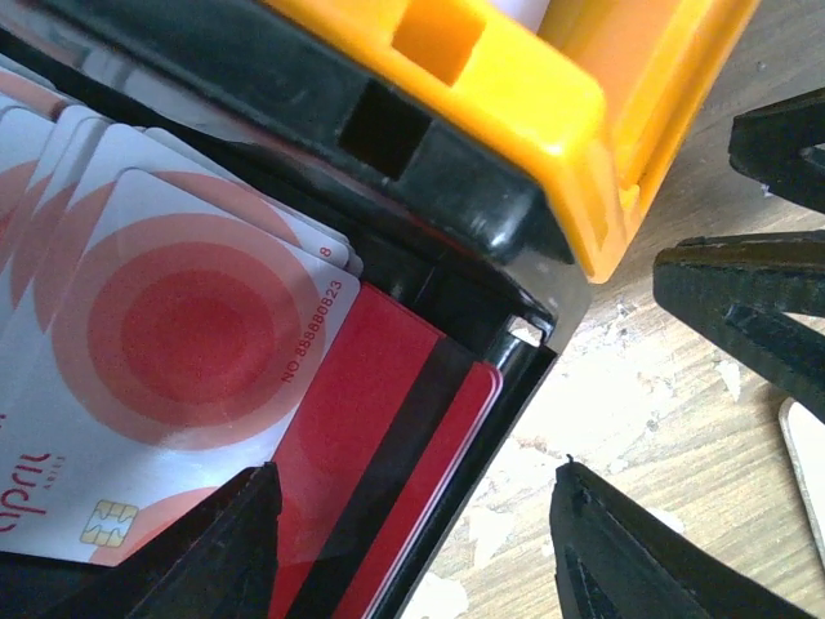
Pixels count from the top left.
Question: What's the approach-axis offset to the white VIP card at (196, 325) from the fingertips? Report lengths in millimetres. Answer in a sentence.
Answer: The axial distance from the jaws to the white VIP card at (196, 325) is 21 millimetres.

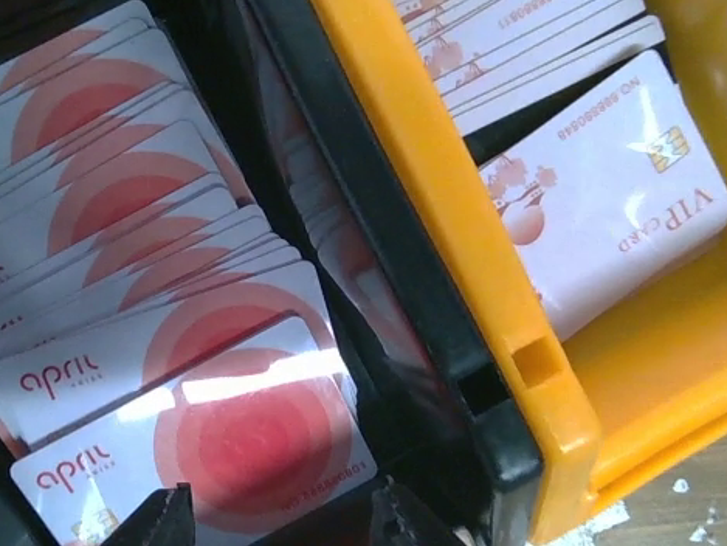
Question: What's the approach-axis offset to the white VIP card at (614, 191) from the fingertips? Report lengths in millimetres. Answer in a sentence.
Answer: The axial distance from the jaws to the white VIP card at (614, 191) is 92 millimetres.

